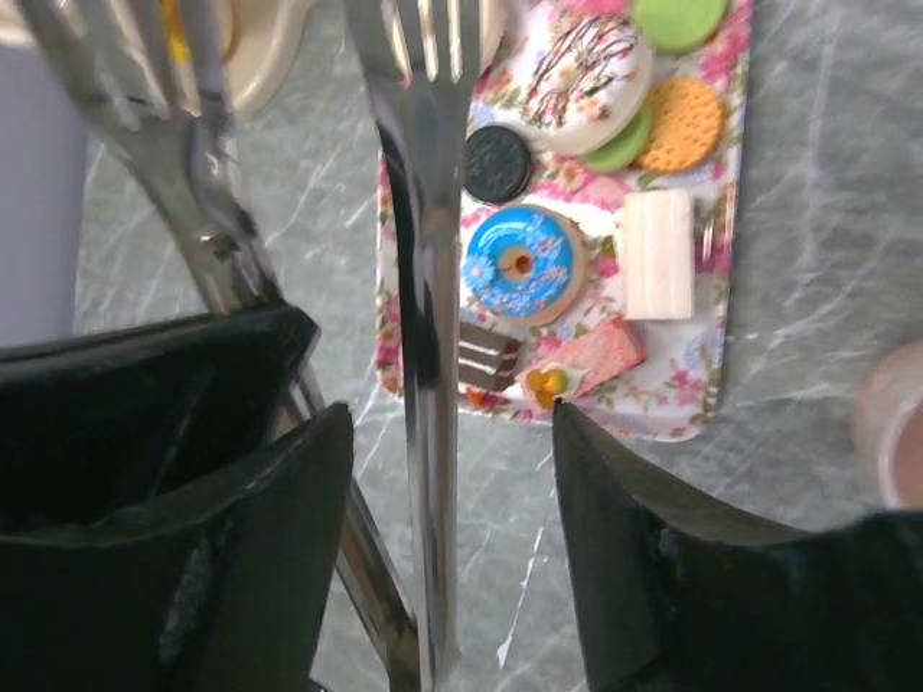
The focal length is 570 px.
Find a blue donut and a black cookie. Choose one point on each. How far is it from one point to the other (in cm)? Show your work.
Blue donut: pixel (521, 289), depth: about 31.4 cm
Black cookie: pixel (498, 169), depth: about 33.2 cm
Offset across the image: about 7.3 cm
Depth offset = 33.2 - 31.4 = 1.8 cm
Straight-line distance = sqrt(offset across the image^2 + depth offset^2) = sqrt(7.3^2 + 1.8^2) = 7.5 cm
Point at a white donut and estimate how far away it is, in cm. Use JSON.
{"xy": [587, 87], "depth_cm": 26.7}
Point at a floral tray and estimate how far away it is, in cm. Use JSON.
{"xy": [665, 400], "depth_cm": 31.8}
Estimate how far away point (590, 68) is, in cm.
26.8
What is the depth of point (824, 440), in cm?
28.8
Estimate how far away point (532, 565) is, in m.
0.37
